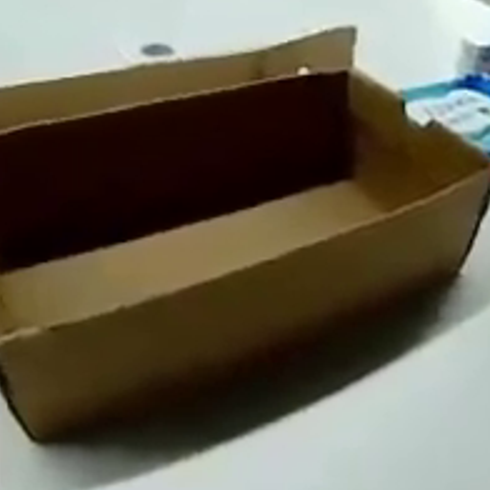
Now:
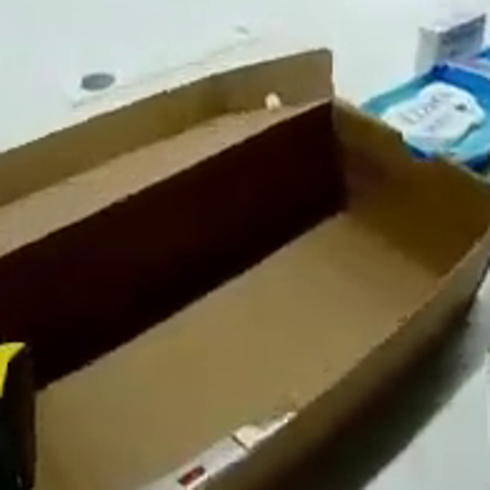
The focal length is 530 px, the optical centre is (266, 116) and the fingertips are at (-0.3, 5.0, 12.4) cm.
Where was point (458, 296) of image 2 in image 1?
[438, 250]
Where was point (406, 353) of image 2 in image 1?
[377, 286]
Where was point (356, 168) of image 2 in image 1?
[363, 137]
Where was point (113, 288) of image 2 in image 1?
[118, 189]
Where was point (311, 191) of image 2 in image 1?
[319, 153]
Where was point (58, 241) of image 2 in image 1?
[80, 129]
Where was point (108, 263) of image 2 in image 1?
[117, 162]
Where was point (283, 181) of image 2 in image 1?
[293, 136]
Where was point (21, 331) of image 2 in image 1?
[26, 204]
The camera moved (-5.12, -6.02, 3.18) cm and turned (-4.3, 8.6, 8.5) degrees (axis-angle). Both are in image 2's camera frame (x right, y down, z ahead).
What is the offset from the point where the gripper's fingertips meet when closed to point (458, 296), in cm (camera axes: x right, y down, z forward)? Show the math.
In image 1: (438, 250)
Lens distortion: too large to triangulate
Estimated depth ~ 27.7 cm
Right of the camera ~ 11.0 cm
Down from the camera ~ 10.3 cm
From the fingertips = (right, down, depth) - fingertips = (11.0, 10.3, 27.7) - (-0.3, 5.0, 12.4) = (11.3, 5.3, 15.3) cm
Between the fingers? no
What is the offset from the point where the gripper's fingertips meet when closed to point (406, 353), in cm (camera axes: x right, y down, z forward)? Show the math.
In image 1: (377, 286)
Lens distortion: too large to triangulate
Estimated depth ~ 24.9 cm
Right of the camera ~ 7.2 cm
Down from the camera ~ 12.3 cm
From the fingertips = (right, down, depth) - fingertips = (7.2, 12.3, 24.9) - (-0.3, 5.0, 12.4) = (7.5, 7.3, 12.5) cm
Between the fingers? no
